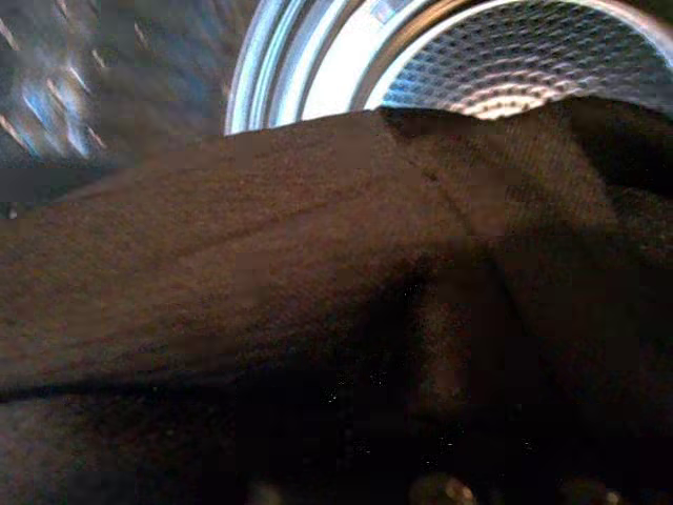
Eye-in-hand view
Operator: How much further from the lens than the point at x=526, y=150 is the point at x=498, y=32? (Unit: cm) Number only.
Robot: 34.2
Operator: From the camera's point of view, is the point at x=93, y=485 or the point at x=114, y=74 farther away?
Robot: point at x=114, y=74
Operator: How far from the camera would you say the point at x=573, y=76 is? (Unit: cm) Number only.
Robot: 41.0
